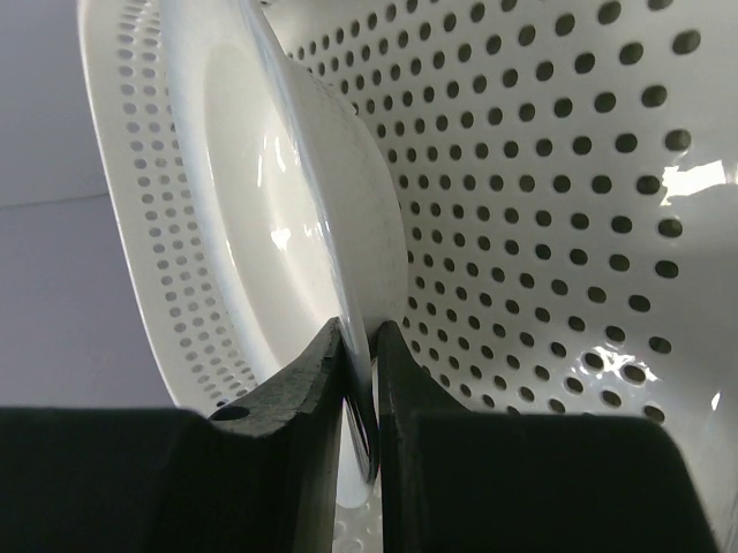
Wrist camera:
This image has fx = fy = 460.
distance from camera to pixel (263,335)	24.3 cm
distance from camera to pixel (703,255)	10.8 cm
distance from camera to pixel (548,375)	15.3 cm
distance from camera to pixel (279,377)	9.6 cm
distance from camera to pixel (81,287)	67.3 cm
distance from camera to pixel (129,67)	26.5 cm
